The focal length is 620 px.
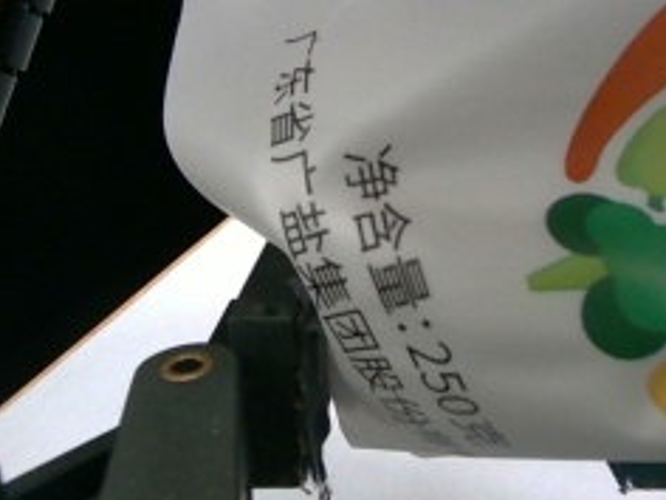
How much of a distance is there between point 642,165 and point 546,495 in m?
0.168

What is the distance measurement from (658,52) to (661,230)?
0.054ft

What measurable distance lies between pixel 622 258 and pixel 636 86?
1.6 centimetres

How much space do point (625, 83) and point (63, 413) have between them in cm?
36.7

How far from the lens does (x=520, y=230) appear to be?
6.0 centimetres

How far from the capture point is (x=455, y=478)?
21.4cm

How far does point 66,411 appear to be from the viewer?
0.360m

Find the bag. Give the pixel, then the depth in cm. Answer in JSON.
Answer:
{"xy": [644, 170], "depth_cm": 5.5}

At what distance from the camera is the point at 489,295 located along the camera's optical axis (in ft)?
0.202

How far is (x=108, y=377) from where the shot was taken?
372 millimetres

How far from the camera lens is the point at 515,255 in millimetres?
60

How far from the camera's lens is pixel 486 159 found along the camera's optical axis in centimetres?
6.1

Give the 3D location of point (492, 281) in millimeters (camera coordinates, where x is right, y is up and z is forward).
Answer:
(16, -3, 61)

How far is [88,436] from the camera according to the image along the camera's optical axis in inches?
13.03

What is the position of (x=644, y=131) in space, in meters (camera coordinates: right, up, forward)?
(0.029, 0.011, 0.054)
